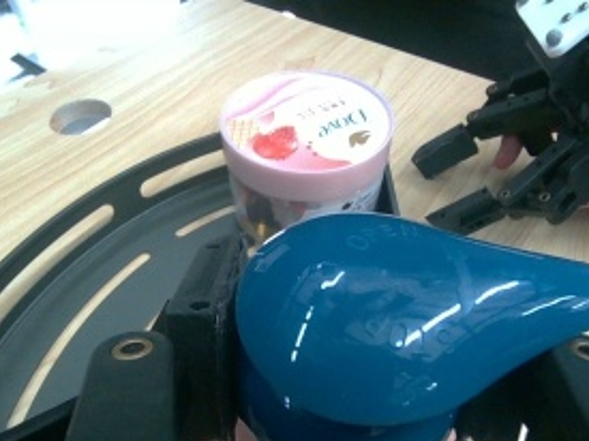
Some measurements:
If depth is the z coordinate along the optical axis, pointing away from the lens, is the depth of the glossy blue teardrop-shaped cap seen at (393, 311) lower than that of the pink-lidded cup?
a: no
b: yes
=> b: yes
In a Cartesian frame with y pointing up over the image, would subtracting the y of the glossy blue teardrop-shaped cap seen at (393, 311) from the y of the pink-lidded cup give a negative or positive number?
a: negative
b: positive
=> b: positive
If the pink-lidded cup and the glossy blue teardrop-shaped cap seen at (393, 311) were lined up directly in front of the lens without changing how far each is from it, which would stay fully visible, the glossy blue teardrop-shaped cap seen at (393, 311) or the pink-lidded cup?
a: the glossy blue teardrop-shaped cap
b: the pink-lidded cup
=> a: the glossy blue teardrop-shaped cap
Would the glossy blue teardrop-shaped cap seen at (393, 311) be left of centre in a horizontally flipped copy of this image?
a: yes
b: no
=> a: yes
